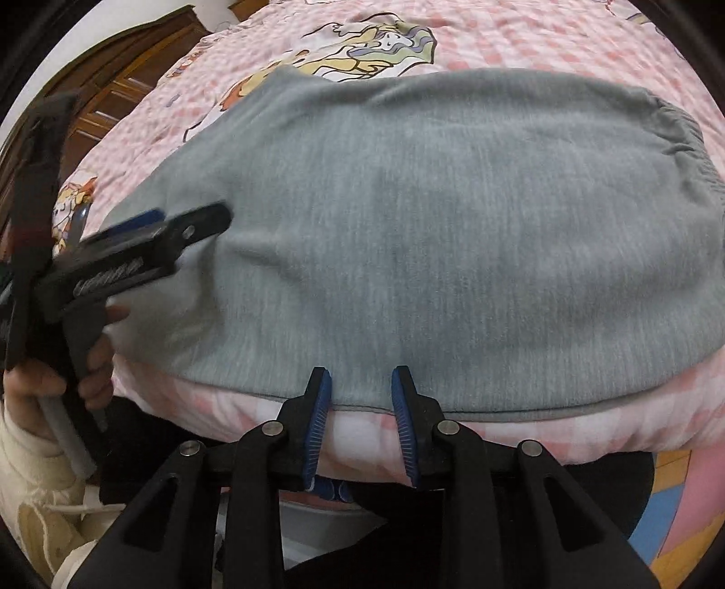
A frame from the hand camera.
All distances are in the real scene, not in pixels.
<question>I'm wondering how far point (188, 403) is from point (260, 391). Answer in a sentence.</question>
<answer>My estimate is 7.2cm.</answer>
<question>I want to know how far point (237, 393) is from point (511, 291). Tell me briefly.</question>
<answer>Just about 13.2cm.</answer>
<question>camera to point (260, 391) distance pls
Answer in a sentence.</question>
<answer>Its depth is about 12.0cm.</answer>
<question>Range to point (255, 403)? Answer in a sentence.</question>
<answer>The camera is 12.0cm from point (255, 403).</answer>
